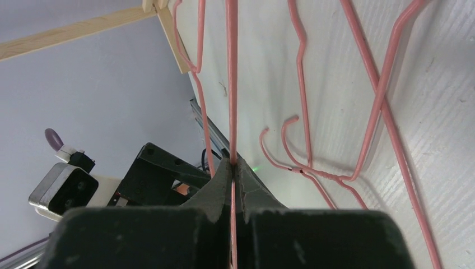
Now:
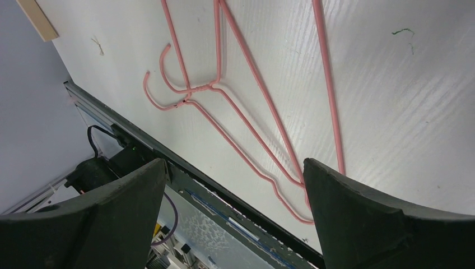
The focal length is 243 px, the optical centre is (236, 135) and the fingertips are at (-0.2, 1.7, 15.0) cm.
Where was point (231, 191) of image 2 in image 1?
out of view
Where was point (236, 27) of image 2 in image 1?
[398, 138]
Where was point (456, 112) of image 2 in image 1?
out of view
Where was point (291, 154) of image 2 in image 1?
out of view
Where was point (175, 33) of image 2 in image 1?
[306, 110]
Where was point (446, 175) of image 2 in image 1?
out of view
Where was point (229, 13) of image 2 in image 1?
[392, 122]
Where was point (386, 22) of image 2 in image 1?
out of view
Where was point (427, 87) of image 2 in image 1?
out of view
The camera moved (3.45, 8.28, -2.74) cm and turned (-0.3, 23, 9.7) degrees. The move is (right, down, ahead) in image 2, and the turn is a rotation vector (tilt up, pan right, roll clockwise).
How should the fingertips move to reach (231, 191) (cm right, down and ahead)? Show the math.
In image 1: out of view, so can't triangulate
Depth ≈ 40.4 cm
Right of the camera = (x - centre x) * depth / focal length = (231 - 236) * 40.4 / 243 = -0.8 cm
Down from the camera = (y - centre y) * depth / focal length = (191 - 135) * 40.4 / 243 = 9.3 cm
Offset = (right, down, depth) - fingertips = (-0.8, 9.3, 40.4) - (-0.2, 1.7, 15.0) = (-0.6, 7.6, 25.4) cm
Would closing now pinch that exact spot? no
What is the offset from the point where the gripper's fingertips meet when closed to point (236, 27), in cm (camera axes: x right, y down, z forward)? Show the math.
In image 1: (398, 138)
Lens distortion: small
With the camera's turn undone = (398, 138) rotated by (0.3, -23, -9.7) degrees = (281, 121)
Disparity in y = 121 - 27 = 94 px
Pixels from centre = 121 - 135 = -14 px
Depth = (focal length * move down - pixels from centre * move ahead) / disparity = (243 * 8.28 - (-14) * (-2.74)) / 94 = (2012.04 - 38.36) / 94 = 1973.68 / 94 = 21.0 cm
Right of the camera = (x - centre x) * depth / focal length = (236 - 236) * 21.0 / 243 = 0.0 cm
Down from the camera = (y - centre y) * depth / focal length = (27 - 135) * 21.0 / 243 = -9.3 cm
Offset = (right, down, depth) - fingertips = (0.0, -9.3, 21.0) - (-0.2, 1.7, 15.0) = (0.2, -11.0, 6.0) cm
Would closing now pinch that exact spot? no
